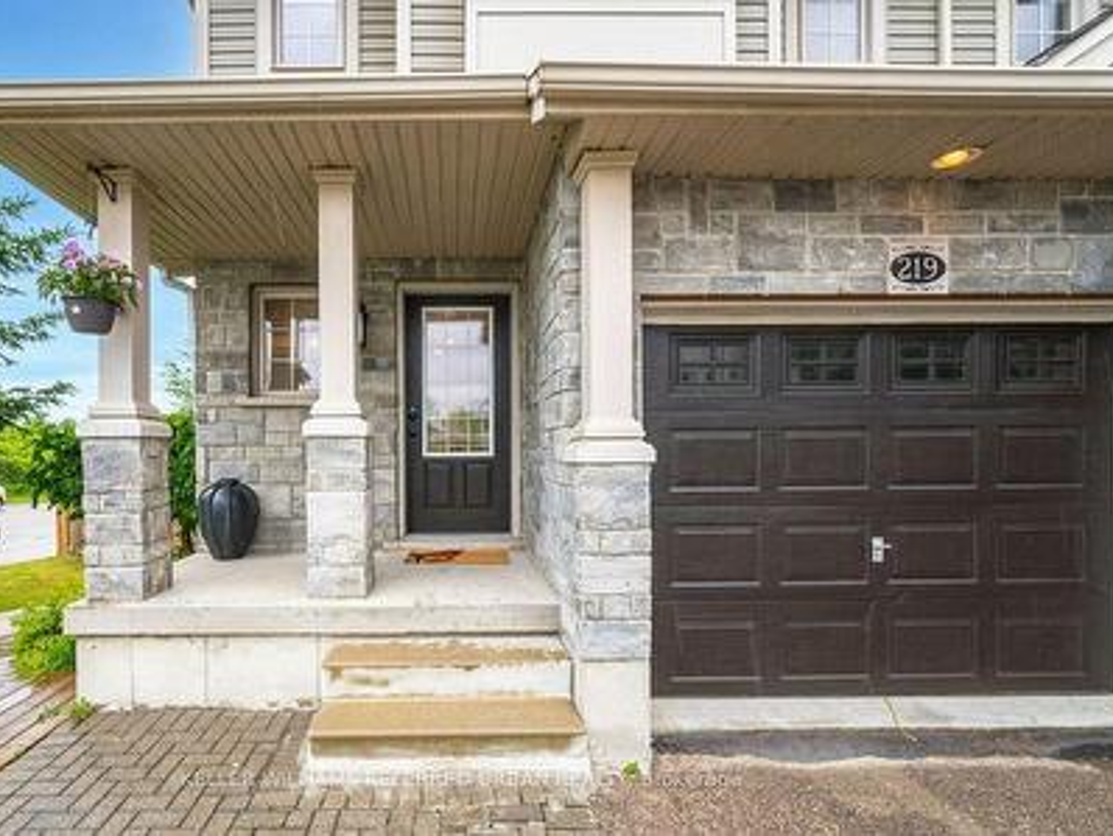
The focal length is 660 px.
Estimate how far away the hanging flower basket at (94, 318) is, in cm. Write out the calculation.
Edges: (63, 306), (119, 312)
Real span ≈ 28.8 cm
Apparent span = √((119 - 63)² + (312 - 306)²) = 56 px
Depth = focal length · real span / apparent span = 660 · 28.8 / 56 = 339.4 cm
